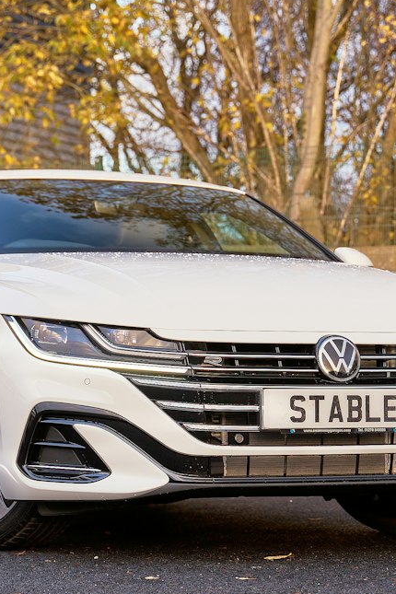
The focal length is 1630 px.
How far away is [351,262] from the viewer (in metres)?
7.28

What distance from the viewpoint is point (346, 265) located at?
22.1ft

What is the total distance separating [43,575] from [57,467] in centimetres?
39

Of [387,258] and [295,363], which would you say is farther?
[387,258]

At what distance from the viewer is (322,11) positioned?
47.7ft

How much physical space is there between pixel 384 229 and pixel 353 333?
7.92m

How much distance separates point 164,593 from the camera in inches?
198

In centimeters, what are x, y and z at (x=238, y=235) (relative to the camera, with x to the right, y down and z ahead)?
(18, -27, 726)

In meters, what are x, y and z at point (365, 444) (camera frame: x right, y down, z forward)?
(0.59, 0.52, 5.74)

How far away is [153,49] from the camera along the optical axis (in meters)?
15.7

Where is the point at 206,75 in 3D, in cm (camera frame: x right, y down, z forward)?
(11, -291, 2157)

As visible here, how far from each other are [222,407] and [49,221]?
5.37 feet

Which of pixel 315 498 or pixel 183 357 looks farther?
pixel 315 498

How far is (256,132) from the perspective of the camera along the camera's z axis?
1605cm

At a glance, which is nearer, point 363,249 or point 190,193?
point 190,193

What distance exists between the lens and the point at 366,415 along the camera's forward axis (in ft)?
18.8

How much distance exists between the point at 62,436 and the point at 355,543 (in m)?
1.49

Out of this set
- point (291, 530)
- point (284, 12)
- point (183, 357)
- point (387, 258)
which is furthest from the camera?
point (284, 12)

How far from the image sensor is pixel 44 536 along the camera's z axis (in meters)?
6.01

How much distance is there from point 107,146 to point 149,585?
15911 mm

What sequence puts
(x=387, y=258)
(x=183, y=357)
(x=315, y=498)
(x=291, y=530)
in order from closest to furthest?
1. (x=183, y=357)
2. (x=291, y=530)
3. (x=315, y=498)
4. (x=387, y=258)

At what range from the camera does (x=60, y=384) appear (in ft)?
18.2

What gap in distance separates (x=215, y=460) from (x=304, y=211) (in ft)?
28.5
